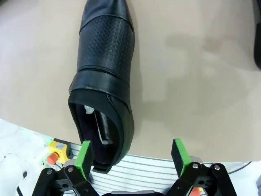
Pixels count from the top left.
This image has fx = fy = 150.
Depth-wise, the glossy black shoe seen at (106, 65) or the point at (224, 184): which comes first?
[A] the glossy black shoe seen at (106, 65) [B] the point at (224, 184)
B

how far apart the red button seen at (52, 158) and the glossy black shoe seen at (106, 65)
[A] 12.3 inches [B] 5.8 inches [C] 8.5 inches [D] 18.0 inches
D

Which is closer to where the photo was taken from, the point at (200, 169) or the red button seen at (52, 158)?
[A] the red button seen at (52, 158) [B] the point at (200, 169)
B

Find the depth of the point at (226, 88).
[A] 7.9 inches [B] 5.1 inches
A

